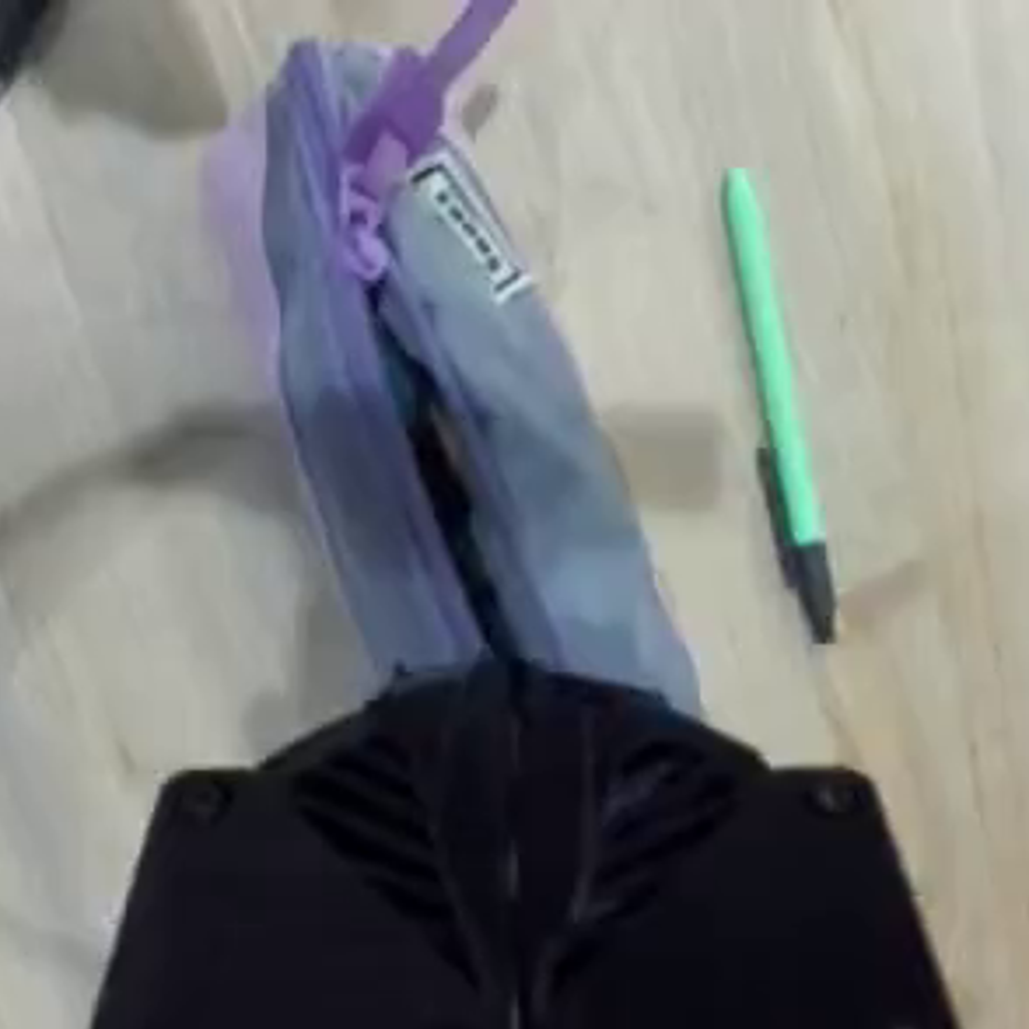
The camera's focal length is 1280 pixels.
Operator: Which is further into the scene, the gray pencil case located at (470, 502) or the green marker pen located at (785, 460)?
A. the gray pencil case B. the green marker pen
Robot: B
